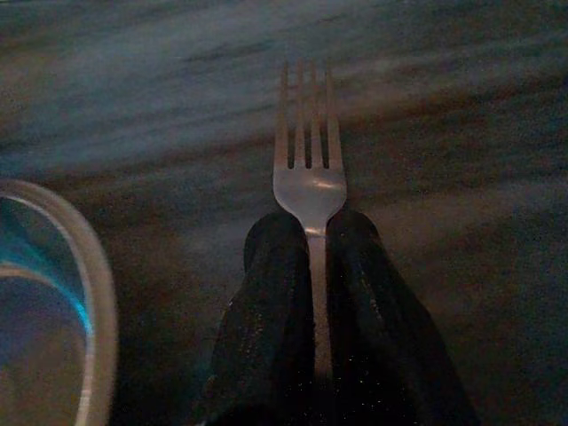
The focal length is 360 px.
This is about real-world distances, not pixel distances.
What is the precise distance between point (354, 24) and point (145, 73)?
4.05 inches

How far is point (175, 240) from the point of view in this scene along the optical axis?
11.7 centimetres

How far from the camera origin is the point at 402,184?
11.6 cm

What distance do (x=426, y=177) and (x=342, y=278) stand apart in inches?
2.35

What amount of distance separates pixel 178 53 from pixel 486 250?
0.540 feet

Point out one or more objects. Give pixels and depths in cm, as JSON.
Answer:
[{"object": "fork", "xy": [308, 169], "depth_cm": 11.8}]

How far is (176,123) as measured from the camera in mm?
143

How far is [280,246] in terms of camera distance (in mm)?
78

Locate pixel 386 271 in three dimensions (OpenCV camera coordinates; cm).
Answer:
(2.0, 1.2, 6.9)

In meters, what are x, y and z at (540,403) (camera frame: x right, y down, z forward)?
(0.057, 0.043, 0.080)

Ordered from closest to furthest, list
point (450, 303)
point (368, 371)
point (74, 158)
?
point (368, 371) → point (450, 303) → point (74, 158)

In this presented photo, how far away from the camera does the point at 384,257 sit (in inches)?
2.92

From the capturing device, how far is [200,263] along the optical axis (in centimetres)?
11.1

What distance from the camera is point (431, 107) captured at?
5.05 inches

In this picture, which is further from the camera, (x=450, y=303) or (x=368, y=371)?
(x=450, y=303)

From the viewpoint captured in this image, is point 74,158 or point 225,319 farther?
point 74,158

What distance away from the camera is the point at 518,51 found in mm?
134

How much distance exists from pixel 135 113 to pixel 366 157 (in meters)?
0.101
